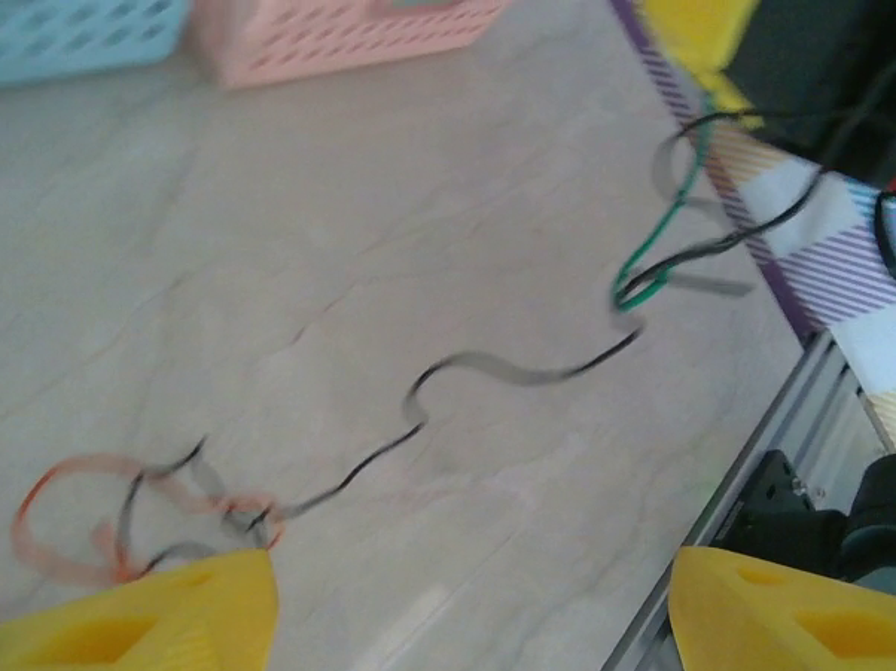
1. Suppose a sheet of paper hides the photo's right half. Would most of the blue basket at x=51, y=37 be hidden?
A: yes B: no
B
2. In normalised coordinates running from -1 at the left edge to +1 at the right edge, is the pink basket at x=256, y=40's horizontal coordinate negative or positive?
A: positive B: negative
B
